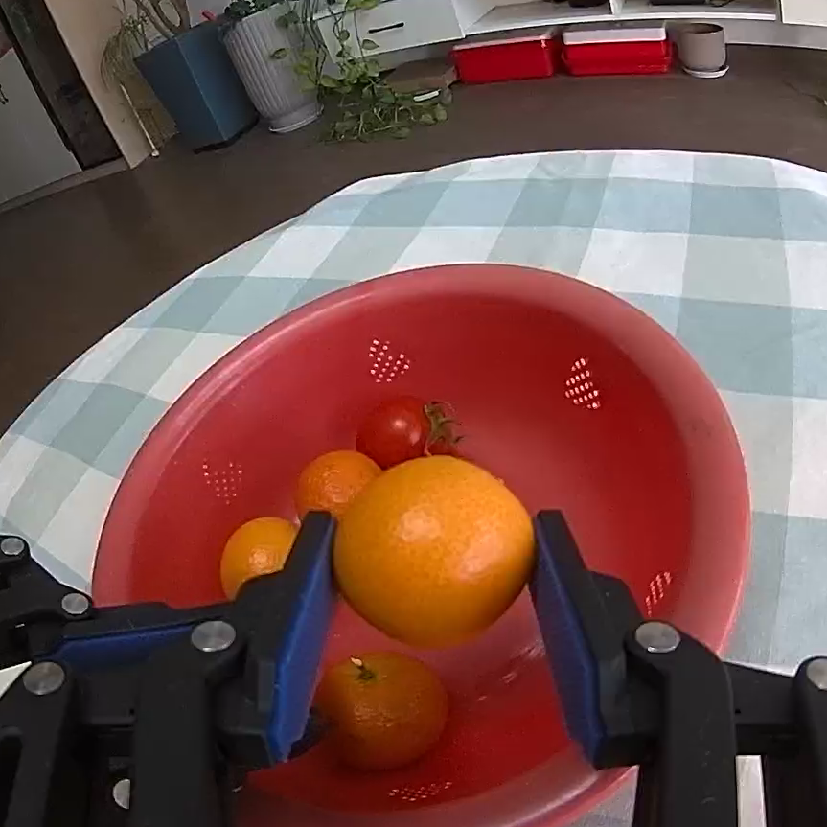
Is the large orange located at (x=437, y=544) farther from the camera than the red bowl, or is it the other way around? Tell me briefly.
=> I'd go with the red bowl.
I'm curious how wide the large orange located at (x=437, y=544) is. Tell me briefly.
=> Something like 3.5 cm.
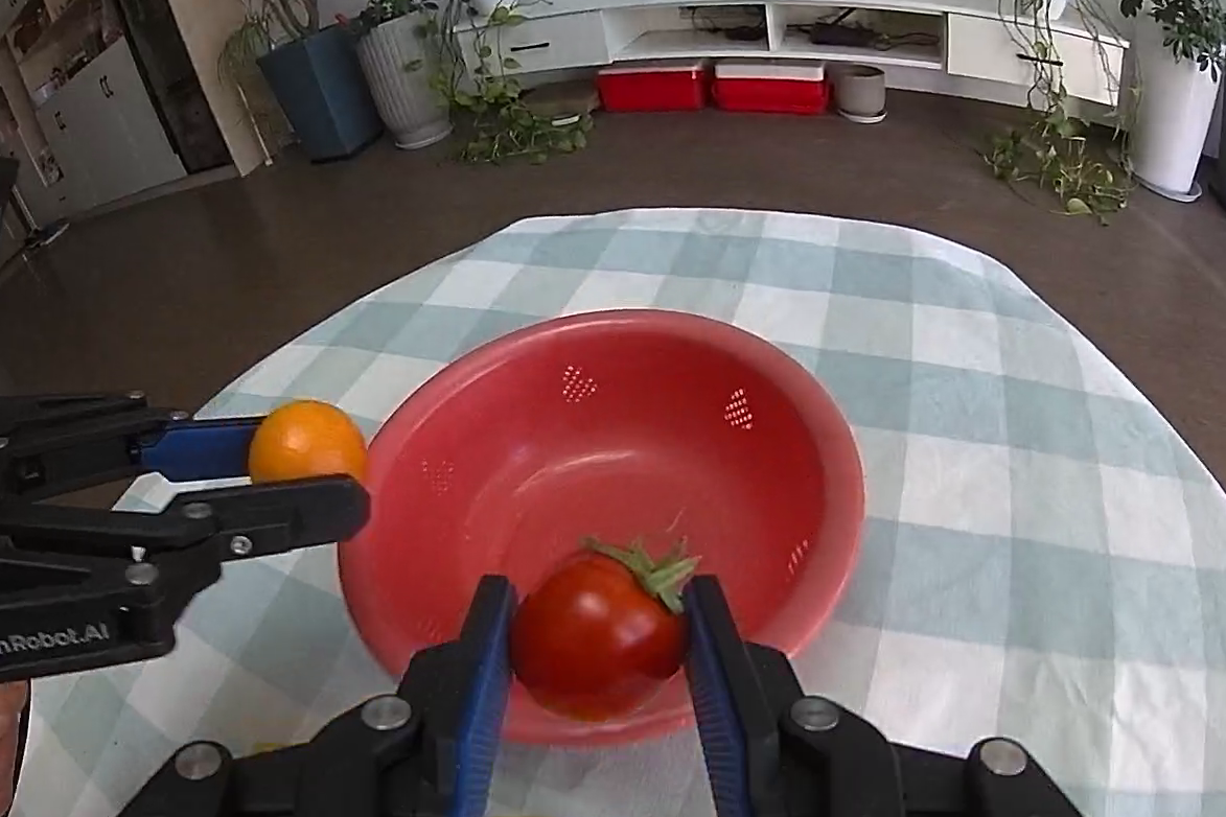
Is the green-and-white checked cloth farther from the camera than the red tomato located at (x=596, y=647), or is it the other way around? Tell me briefly.
=> I'd go with the green-and-white checked cloth.
I'm curious how wide the red tomato located at (x=596, y=647) is. Tell me briefly.
=> Something like 2.7 cm.
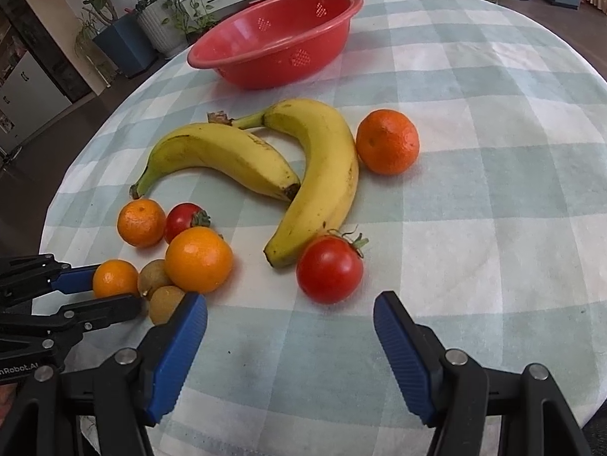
Is the banana located at (x=230, y=150) farther from the camera than the tomato located at (x=330, y=263), or is it the other way around? Tell me briefly.
=> I'd go with the banana.
I'm curious how wide the tomato located at (x=330, y=263) is. Tell me briefly.
=> Something like 3.0 cm.
